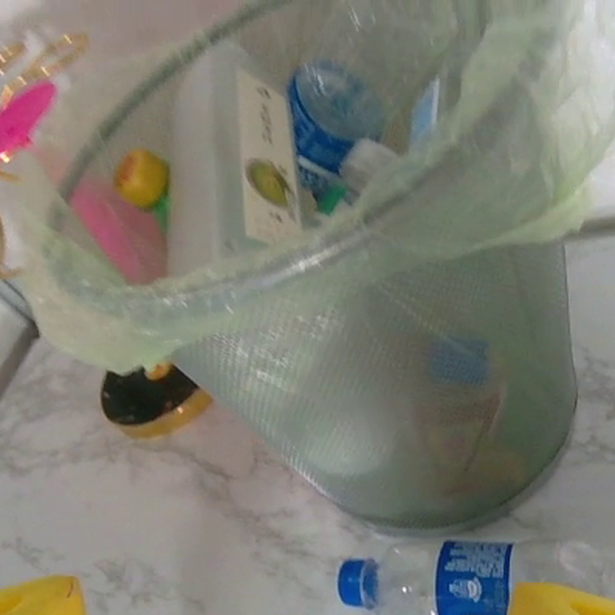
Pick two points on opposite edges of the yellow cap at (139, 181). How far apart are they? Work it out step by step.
Real span ≈ 2.9 cm
Opposite edges: (127, 200), (157, 157)
Span in pixels = √((157 - 127)² + (200 - 157)²) = 52 px
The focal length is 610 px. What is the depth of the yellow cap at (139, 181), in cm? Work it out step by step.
Distance from the camera = focal length · real span / span in pixels = 610 · 2.9 / 52 = 34.0 cm
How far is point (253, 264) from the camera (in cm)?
20.8
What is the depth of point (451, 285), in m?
0.243
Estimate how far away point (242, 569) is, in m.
0.478
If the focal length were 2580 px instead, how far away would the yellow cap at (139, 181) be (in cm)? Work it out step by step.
Distance from the camera = focal length · real span / span in pixels = 2580 · 2.9 / 52 = 143.9 cm
